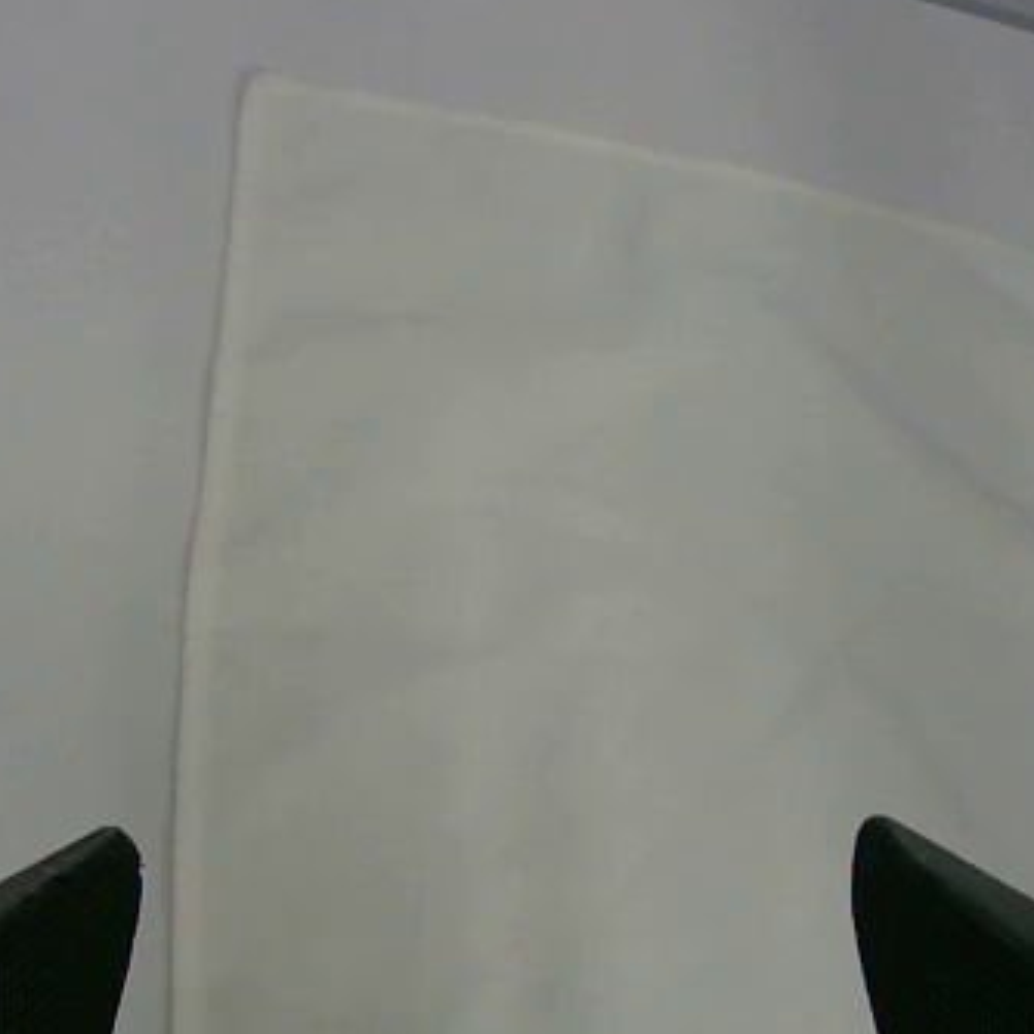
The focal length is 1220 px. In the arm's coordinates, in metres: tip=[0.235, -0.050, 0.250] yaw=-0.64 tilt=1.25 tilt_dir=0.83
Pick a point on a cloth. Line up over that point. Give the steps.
Cloth: pixel (676, 518)
Spot straight below the gripper: (248, 1003)
Offset right in the image ≈ 0.151 m
Offset up in the image ≈ 0.187 m
Image right, in the arm's axes = (cos(yaw), sin(yaw)) = (cos(-0.64), sin(-0.64)) = (0.802, -0.597)
Image up, in the arm's axes = (-sin(yaw), cos(yaw)) = (0.597, 0.802)
Move = offset right × image right + offset up × image up = 0.151 × (0.802, -0.597) + 0.187 × (0.597, 0.802) = (0.233, 0.060) m
Target = tip + move = (0.235, -0.050) + (0.233, 0.060) = (0.468, 0.010) m
Length of the move = √(0.233² + 0.060²) = 0.241 m
Lined up to begin with (within 0.02 m)? 0.241 ≥ 0.02, so no
